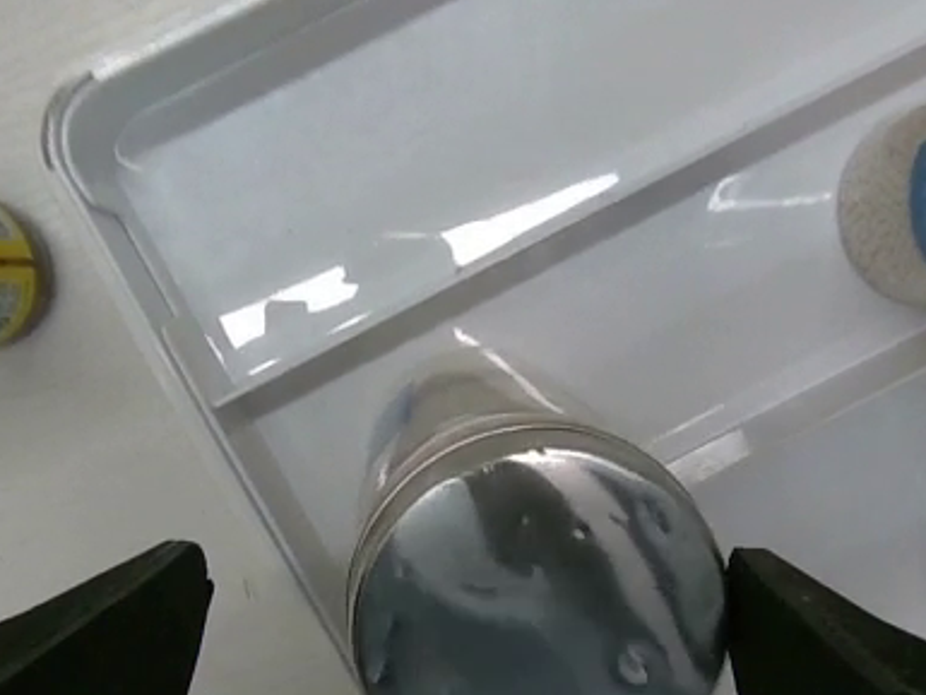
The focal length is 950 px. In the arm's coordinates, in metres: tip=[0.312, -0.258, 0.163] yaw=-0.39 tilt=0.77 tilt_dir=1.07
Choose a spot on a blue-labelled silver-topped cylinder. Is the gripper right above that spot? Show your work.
Blue-labelled silver-topped cylinder: pixel (537, 585)
Spot straight below the gripper: (460, 567)
Error right in the image ≈ 0.009 m
Error up in the image ≈ 0.002 m
Image right, in the arm's axes = (cos(yaw), sin(yaw)) = (cos(-0.39), sin(-0.39)) = (0.925, -0.380)
Image up, in the arm's axes = (-sin(yaw), cos(yaw)) = (0.380, 0.925)
Move = error right · image right + error up · image up = 0.009 · (0.925, -0.380) + 0.002 · (0.380, 0.925) = (0.009, -0.002) m
New position = tip + move = (0.312, -0.258) + (0.009, -0.002) = (0.321, -0.260) m
Length of the move = √(0.009² + (-0.002)²) = 0.009 m
Lined up (within 0.02 m)? 0.009 < 0.02, so yes
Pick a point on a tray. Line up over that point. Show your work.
Tray: pixel (537, 126)
Spot straight below the gripper: (460, 567)
Error right in the image ≈ 0.030 m
Error up in the image ≈ 0.096 m
Image right, in the arm's axes = (cos(yaw), sin(yaw)) = (cos(-0.39), sin(-0.39)) = (0.925, -0.380)
Image up, in the arm's axes = (-sin(yaw), cos(yaw)) = (0.380, 0.925)
Move = error right · image right + error up · image up = 0.030 · (0.925, -0.380) + 0.096 · (0.380, 0.925) = (0.064, 0.077) m
New position = tip + move = (0.312, -0.258) + (0.064, 0.077) = (0.376, -0.181) m
Length of the move = √(0.064² + 0.077²) = 0.100 m
Lined up before the move (within 0.02 m)? 0.100 ≥ 0.02, so no
